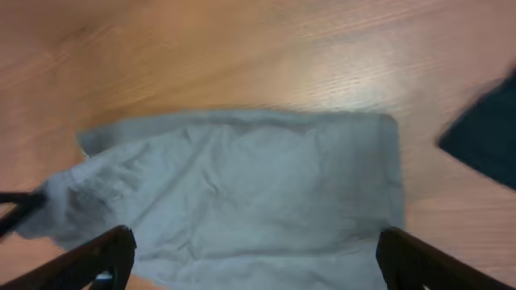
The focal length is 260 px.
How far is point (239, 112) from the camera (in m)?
0.361
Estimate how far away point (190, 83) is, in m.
0.403
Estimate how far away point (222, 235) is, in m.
0.371
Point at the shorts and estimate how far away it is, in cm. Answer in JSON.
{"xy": [242, 194], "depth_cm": 36.3}
